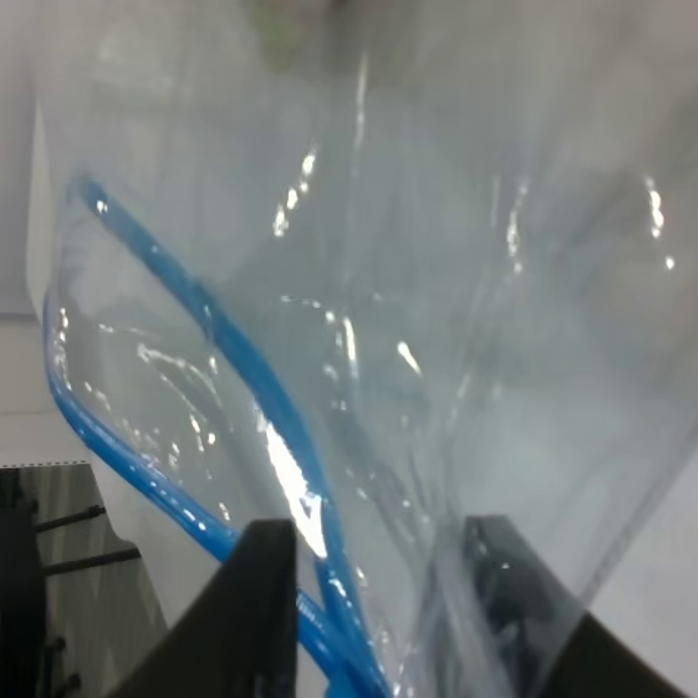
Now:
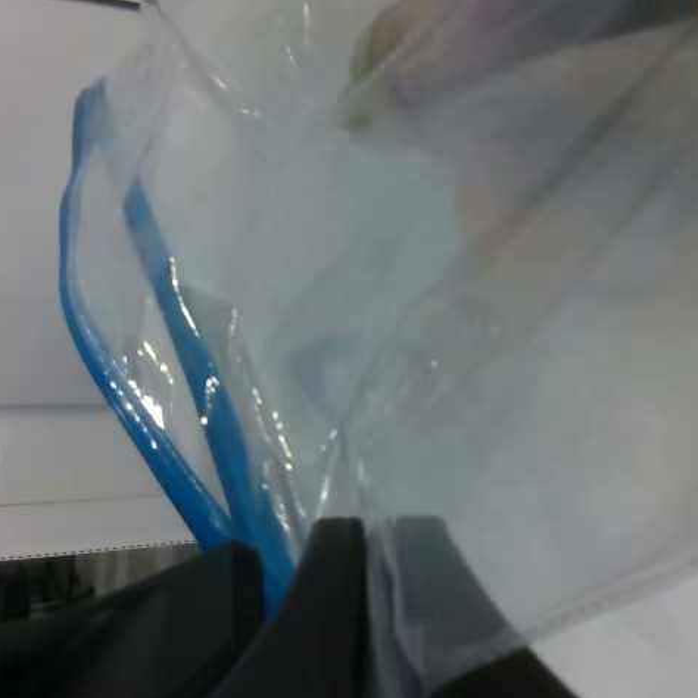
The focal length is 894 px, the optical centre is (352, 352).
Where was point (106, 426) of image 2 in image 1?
[18, 339]
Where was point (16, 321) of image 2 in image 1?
out of view
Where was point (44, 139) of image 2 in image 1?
out of view
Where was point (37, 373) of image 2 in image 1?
out of view
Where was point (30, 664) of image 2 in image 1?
on the gripper
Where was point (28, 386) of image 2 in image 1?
out of view
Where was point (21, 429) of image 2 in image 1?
out of view
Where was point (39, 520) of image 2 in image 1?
out of view
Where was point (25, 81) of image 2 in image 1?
out of view
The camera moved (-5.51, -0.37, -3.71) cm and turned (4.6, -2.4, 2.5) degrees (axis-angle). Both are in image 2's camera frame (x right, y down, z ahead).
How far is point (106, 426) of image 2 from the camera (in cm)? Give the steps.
Same point in image 1: (18, 339)
Lens distortion: small
Without the rotation = (18, 339) rotated by (-4.6, 2.4, -2.5) degrees = (61, 424)
Parallax in x = 61 - 106 = -45 px
Pixels from centre = 61 - 352 = -291 px
Depth = (focal length · move right - pixels from centre · move ahead) / parallax = (894 · (-5.51) - (-291) · (-3.71)) / (-45) = (-4925.94 - 1079.61) / (-45) = -6005.55 / (-45) = 133.5 cm
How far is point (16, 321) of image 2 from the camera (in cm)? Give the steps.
Same point in image 1: out of view, so can't triangulate
Estimated depth ≈ 85.1 cm
